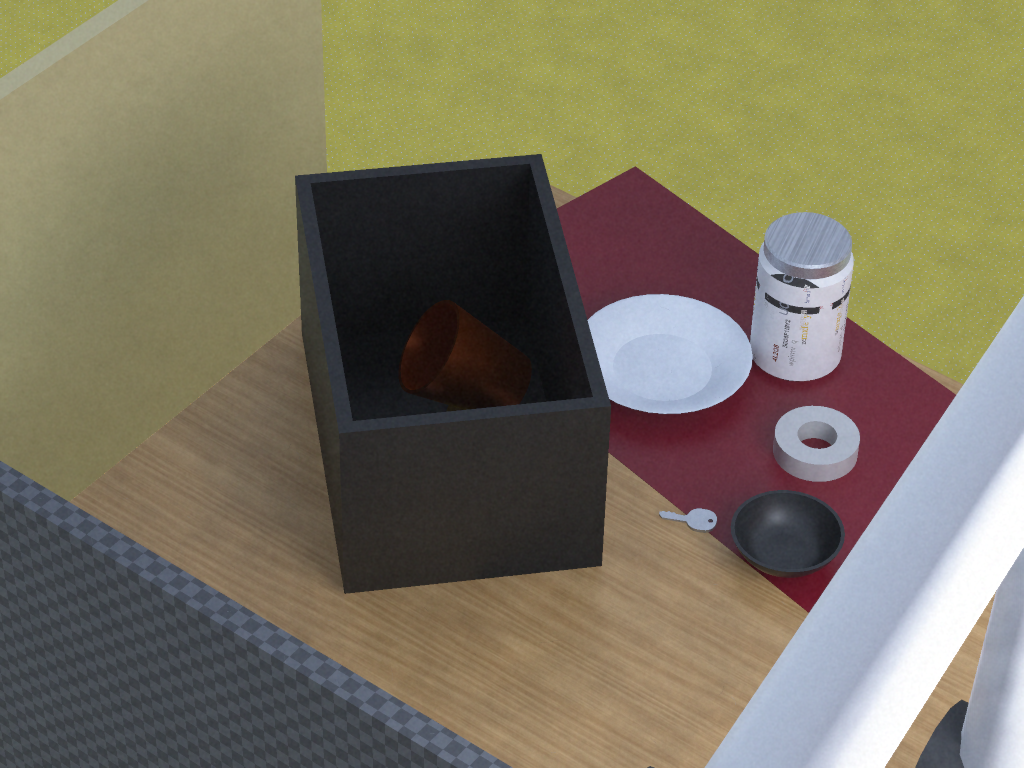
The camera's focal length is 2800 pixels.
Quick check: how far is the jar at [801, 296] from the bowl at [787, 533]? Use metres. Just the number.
0.20
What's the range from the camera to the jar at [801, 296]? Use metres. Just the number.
2.25
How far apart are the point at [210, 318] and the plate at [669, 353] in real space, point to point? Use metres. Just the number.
0.53
